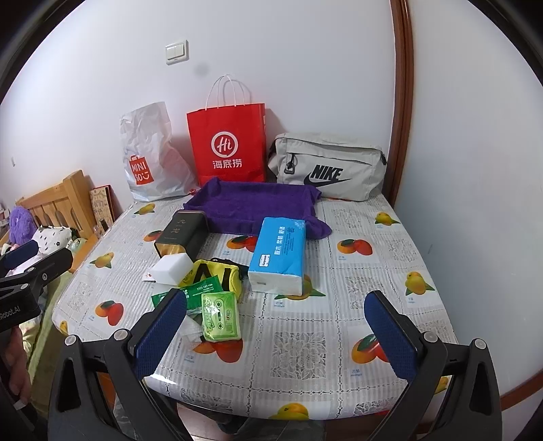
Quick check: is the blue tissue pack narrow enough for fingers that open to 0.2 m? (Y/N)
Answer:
Y
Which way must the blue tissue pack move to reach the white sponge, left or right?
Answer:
left
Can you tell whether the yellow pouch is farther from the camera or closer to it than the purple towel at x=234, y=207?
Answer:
closer
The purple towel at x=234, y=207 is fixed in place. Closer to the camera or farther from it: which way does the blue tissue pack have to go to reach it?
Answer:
farther
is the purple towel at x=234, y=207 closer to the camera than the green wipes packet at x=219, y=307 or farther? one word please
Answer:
farther
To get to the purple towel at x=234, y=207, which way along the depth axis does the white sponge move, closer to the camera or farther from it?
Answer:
farther
